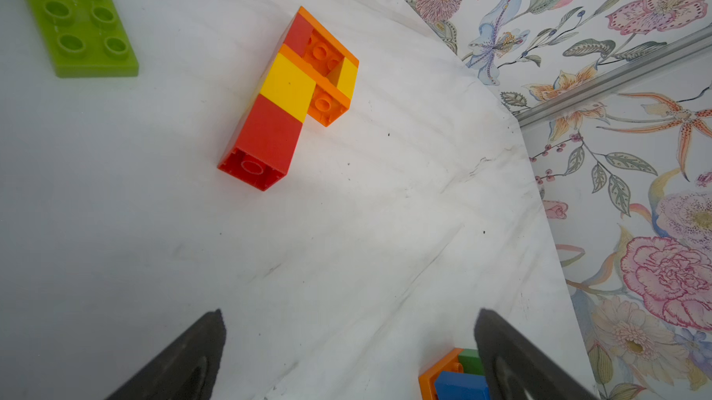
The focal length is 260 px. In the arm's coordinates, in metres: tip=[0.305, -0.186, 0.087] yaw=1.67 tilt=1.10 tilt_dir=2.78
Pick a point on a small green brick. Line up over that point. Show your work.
Small green brick: pixel (470, 362)
Spot straight below the gripper: (260, 323)
Error right in the picture ≈ 0.180 m
Error up in the picture ≈ -0.030 m
Picture right, in the arm's axes = (cos(yaw), sin(yaw)) = (cos(1.67), sin(1.67)) = (-0.099, 0.995)
Picture up, in the arm's axes = (-sin(yaw), cos(yaw)) = (-0.995, -0.099)
Move = error right · picture right + error up · picture up = 0.180 · (-0.099, 0.995) + (-0.030) · (-0.995, -0.099) = (0.012, 0.182) m
Target = tip + move = (0.305, -0.186) + (0.012, 0.182) = (0.317, -0.004) m
Distance to move = √(0.012² + 0.182²) = 0.182 m
Lined up already (within 0.02 m)? 0.182 ≥ 0.02, so no
